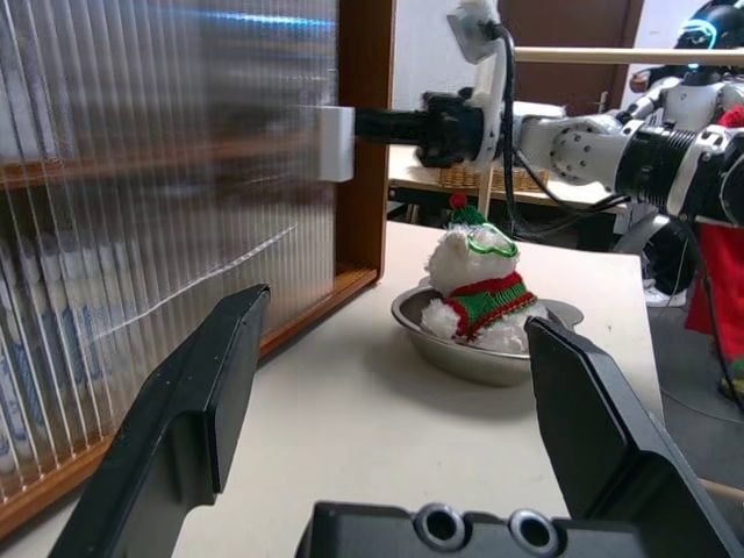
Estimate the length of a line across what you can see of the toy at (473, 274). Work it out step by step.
Real size ≈ 8.7 cm
Opposite edges: (431, 258), (536, 298)
Size in pixels = sqrt((536 - 431)^2 + (298 - 258)^2) = 112 px
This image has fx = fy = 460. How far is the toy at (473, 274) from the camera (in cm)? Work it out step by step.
Distance from the camera = focal length * real size / size in pixels = 460 * 8.7 / 112 = 35.7 cm
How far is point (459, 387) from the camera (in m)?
0.343
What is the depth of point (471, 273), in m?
0.351
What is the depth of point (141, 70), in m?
0.223
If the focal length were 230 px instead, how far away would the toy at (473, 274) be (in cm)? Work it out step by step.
Distance from the camera = focal length * real size / size in pixels = 230 * 8.7 / 112 = 17.9 cm
